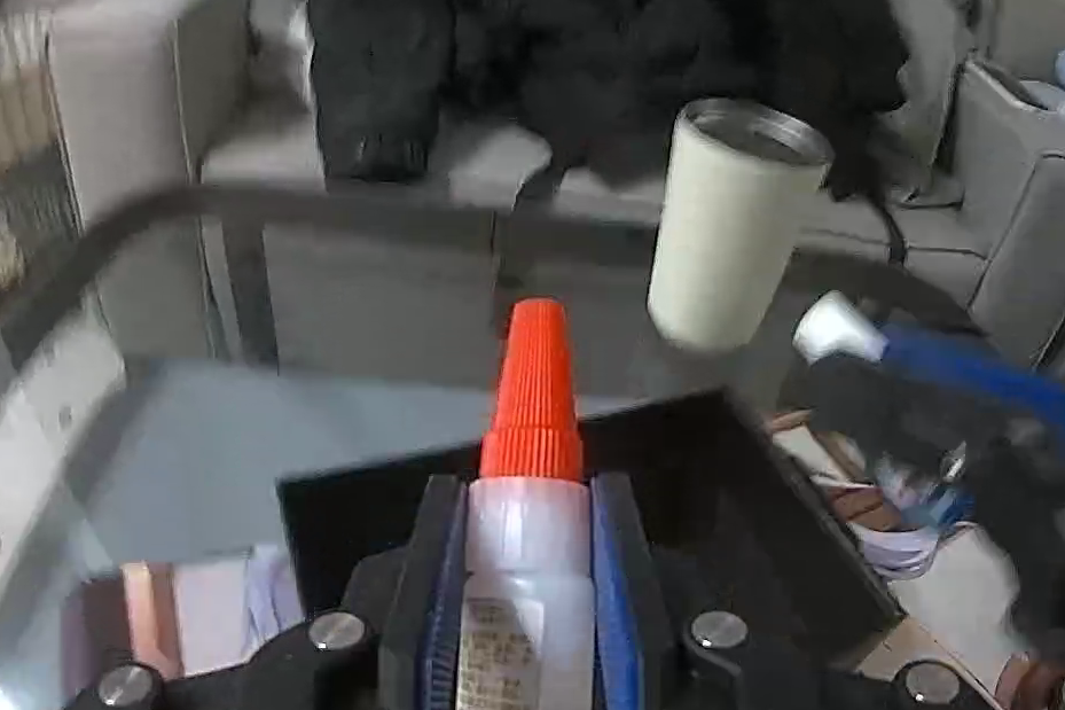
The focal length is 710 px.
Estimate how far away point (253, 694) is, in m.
0.061
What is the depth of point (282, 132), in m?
0.777
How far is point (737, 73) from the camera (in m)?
0.762
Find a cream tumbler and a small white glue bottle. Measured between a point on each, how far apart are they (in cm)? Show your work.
Cream tumbler: at (748, 169), depth ~ 32.2 cm
Small white glue bottle: at (524, 634), depth ~ 8.9 cm
Offset across the image ~ 15.4 cm
Depth offset = 32.2 - 8.9 = 23.3 cm
Straight-line distance = sqrt(offset across the image**2 + depth offset**2) = sqrt(15.4**2 + 23.3**2) = 27.9 cm
